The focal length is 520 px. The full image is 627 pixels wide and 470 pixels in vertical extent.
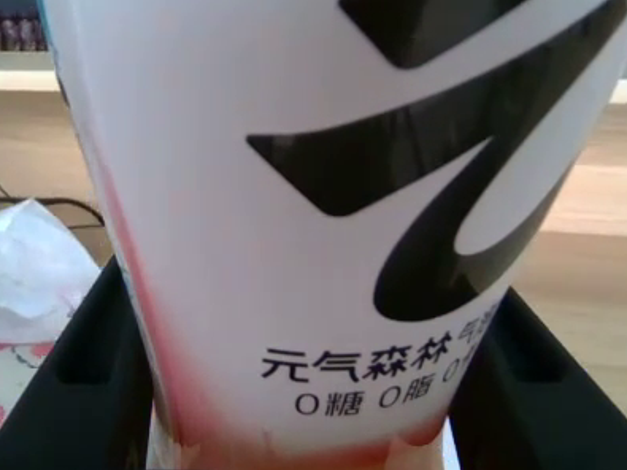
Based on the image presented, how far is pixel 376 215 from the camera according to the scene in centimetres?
5.5

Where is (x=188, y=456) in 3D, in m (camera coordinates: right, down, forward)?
(-0.021, 0.038, 0.086)

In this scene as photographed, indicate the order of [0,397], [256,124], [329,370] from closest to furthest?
1. [256,124]
2. [329,370]
3. [0,397]

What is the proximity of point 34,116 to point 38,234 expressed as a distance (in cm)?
26.3

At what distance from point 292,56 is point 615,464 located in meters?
0.065

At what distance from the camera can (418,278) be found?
0.062 meters

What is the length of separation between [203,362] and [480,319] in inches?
1.53

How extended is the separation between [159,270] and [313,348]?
22mm

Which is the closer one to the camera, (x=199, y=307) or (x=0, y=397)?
(x=199, y=307)

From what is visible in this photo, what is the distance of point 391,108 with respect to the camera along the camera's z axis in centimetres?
4.8

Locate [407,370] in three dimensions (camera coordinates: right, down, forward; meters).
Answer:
(0.013, 0.019, 0.073)

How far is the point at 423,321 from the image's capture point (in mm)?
68

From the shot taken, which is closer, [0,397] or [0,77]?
[0,397]

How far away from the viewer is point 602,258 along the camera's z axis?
1.809ft

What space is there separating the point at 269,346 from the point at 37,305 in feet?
1.256

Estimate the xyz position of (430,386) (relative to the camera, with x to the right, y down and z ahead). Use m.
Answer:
(0.017, 0.023, 0.079)

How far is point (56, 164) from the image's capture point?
61.3 cm

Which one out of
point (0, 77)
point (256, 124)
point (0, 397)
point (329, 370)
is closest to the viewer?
point (256, 124)

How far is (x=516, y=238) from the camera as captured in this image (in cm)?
6.6

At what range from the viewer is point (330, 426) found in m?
0.077

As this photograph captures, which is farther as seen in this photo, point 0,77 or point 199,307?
point 0,77

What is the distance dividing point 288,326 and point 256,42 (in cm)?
3.4

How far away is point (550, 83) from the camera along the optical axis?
0.052m
